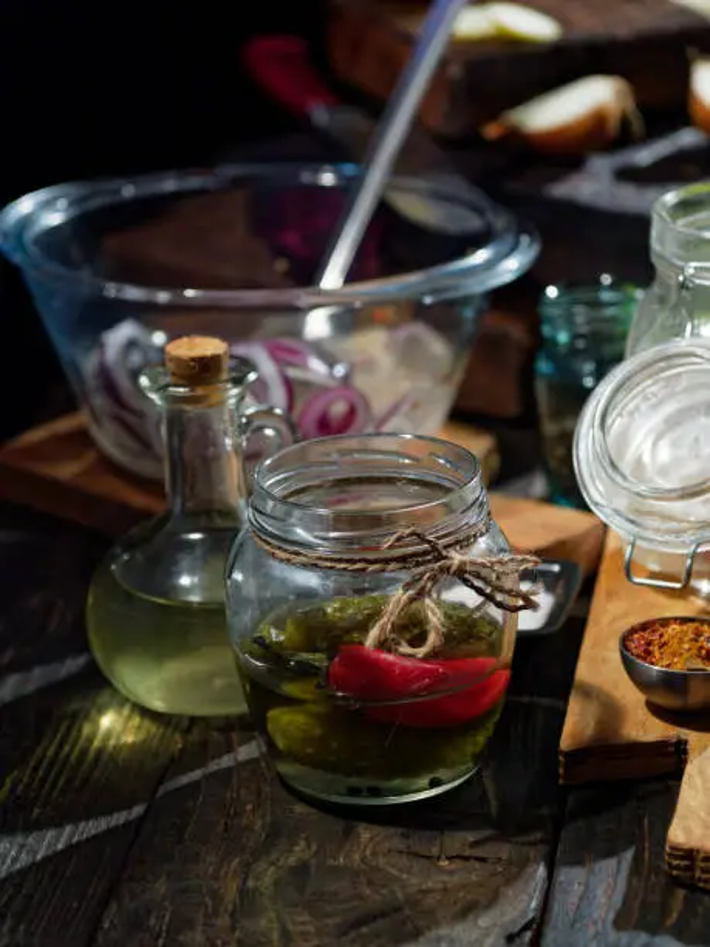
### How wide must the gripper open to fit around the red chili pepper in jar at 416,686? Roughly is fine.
24 mm

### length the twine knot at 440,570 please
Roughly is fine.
68 mm

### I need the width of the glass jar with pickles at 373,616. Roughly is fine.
112 mm

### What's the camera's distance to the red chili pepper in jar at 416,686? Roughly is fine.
865 mm

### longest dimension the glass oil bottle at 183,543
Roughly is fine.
152 mm

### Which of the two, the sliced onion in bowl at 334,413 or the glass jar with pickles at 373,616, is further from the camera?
the sliced onion in bowl

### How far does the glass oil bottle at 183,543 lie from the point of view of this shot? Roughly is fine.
986 mm

